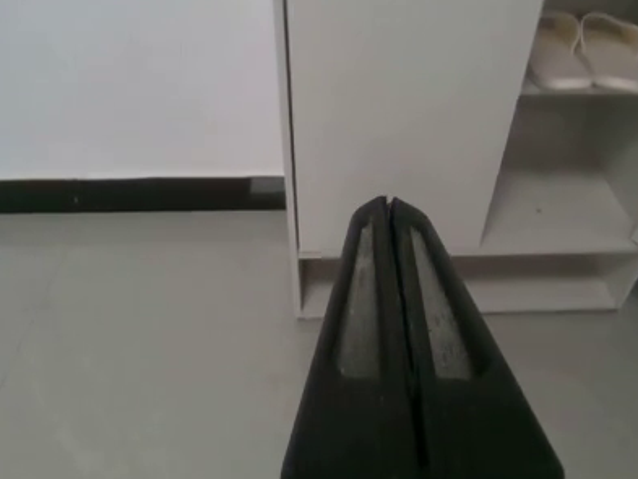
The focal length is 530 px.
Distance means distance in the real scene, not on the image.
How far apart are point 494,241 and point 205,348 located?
0.46 m

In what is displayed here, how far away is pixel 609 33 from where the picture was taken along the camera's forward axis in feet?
2.31

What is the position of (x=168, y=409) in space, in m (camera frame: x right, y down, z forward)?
(-0.210, 0.238, 0.754)

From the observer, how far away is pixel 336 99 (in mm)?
573

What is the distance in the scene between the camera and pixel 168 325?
2.787 ft

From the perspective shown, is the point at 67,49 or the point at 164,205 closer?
the point at 67,49

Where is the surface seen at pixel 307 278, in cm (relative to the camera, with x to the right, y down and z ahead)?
(-1.8, 6.3, 86.0)

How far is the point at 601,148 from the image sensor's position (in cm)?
87.2

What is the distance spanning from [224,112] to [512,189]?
493mm

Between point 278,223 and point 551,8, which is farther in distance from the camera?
point 278,223

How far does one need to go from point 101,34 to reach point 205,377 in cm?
53.8

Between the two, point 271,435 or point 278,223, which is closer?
point 271,435

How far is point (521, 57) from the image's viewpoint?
0.55m

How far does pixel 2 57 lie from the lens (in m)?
0.84

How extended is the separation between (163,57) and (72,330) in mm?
449

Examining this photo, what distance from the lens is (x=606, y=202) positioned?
2.698ft

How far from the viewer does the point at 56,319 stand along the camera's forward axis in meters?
0.86

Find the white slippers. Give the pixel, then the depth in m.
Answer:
(588,47), 0.697 m
